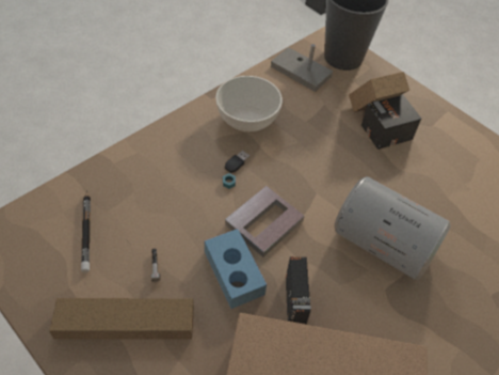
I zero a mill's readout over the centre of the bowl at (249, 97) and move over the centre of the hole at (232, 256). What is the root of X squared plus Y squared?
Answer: 22.9cm
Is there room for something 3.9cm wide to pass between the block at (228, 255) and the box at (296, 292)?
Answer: no
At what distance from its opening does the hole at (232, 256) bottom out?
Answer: 1.7cm
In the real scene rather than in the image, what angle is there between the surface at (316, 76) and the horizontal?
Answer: 2 degrees
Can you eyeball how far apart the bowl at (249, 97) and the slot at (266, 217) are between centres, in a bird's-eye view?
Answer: 17.0cm
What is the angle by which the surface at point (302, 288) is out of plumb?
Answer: 90 degrees
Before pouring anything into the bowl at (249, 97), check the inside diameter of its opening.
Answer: 8.3cm
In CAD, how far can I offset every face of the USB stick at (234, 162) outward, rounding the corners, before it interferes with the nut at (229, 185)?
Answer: 0.6cm
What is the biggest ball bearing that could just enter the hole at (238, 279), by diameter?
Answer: 2.0cm
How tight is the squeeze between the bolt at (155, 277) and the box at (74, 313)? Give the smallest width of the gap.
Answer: 2.8cm
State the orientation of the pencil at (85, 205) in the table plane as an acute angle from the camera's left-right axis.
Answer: 81 degrees
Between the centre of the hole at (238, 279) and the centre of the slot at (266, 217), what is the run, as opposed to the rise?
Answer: 9.3cm
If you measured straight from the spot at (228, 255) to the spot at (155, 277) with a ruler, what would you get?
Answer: 8.3cm
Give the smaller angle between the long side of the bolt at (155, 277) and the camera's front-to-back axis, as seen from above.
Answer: 12 degrees
